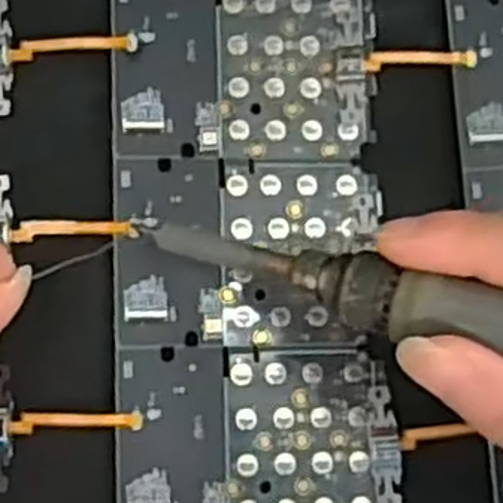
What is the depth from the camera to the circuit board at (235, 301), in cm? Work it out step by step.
Opposite edges: (113, 213), (381, 213)
Physical size parallel to the image plane ≈ 7.9 cm
Size in the image = 381 − 113 = 268 px
Focal length ≈ 970 px
Depth = focal length × physical size / size in the image = 970 × 7.9 / 268 = 28.6 cm
